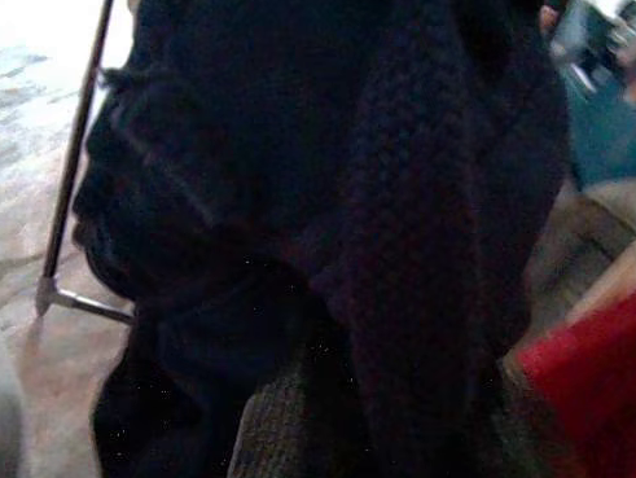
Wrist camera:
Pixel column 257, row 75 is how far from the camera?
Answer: It's roughly 7.5 centimetres from the lens.
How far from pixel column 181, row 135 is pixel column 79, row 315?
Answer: ~90.3 centimetres
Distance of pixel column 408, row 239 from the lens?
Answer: Pixel column 408, row 239 sits about 5.5 centimetres away.
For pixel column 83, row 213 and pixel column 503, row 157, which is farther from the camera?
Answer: It would be pixel column 83, row 213.
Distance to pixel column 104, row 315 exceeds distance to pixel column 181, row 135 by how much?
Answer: Estimated 81.7 centimetres.
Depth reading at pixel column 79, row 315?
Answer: The depth is 88.9 centimetres.
